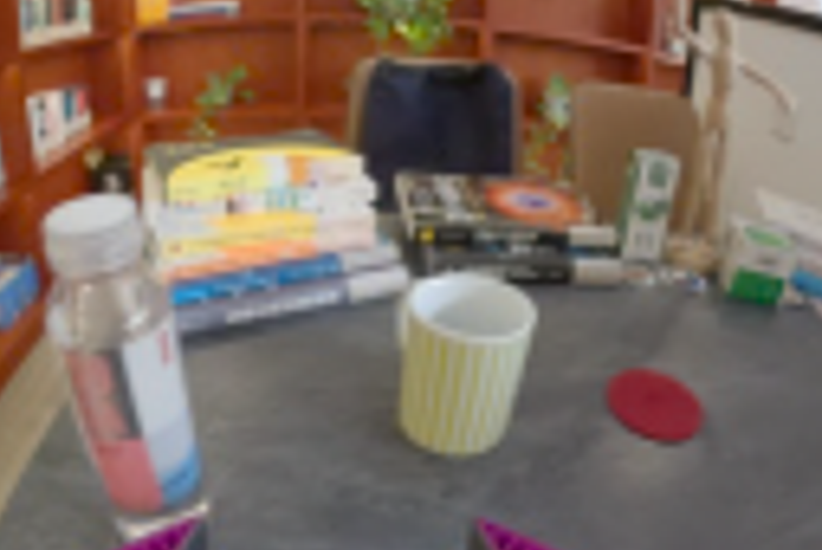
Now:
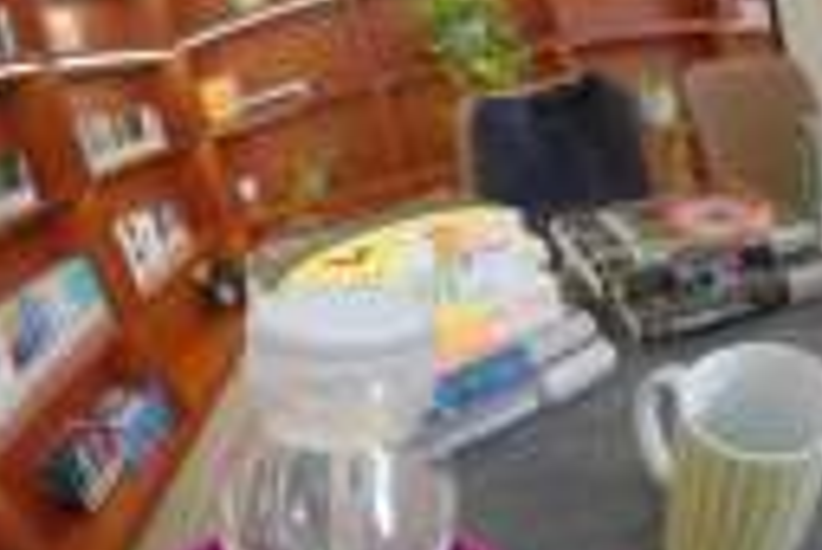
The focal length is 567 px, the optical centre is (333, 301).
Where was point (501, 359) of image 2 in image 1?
[319, 260]
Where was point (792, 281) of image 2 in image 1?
[578, 266]
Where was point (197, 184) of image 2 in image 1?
[110, 75]
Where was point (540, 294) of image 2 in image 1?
[360, 221]
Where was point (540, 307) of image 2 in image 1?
[357, 231]
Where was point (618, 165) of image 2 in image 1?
[486, 146]
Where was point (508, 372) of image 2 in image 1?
[322, 271]
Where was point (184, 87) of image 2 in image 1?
out of view
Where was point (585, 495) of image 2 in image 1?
[355, 362]
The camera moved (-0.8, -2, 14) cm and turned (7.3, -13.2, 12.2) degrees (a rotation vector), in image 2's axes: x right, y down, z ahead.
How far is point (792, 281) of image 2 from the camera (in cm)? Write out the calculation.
Same point in image 1: (578, 266)
Lens distortion: too large to triangulate
Depth by eye ~ 34.2 cm
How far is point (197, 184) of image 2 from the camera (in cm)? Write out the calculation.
Same point in image 1: (110, 75)
Lens distortion: too large to triangulate
Depth by eye ~ 261.8 cm
